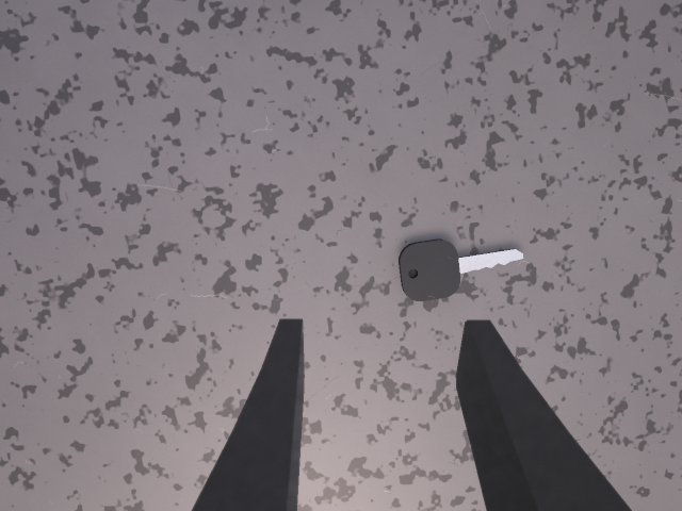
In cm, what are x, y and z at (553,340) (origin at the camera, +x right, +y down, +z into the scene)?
(9.3, 3.7, 24.0)

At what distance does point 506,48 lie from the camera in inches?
8.69

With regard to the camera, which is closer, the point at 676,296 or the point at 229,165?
the point at 229,165

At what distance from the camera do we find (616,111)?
0.750 feet

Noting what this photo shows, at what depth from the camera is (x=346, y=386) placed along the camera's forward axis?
23.4 cm

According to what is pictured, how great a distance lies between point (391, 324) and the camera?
9.12 inches

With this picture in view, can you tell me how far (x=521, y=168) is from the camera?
0.228m

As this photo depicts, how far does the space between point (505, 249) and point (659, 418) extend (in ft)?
0.358

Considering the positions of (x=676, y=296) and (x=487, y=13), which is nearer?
(x=487, y=13)

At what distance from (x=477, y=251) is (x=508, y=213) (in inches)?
0.81

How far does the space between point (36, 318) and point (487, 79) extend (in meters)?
0.204

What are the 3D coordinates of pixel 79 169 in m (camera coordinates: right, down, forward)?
(-0.101, -0.033, 0.211)

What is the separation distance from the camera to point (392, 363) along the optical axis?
234mm

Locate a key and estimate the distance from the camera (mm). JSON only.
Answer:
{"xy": [442, 267], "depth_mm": 227}

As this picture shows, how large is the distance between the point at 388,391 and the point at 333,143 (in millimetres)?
107

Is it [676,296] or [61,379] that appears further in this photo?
[676,296]

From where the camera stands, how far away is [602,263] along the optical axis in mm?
237

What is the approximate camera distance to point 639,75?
0.228 meters
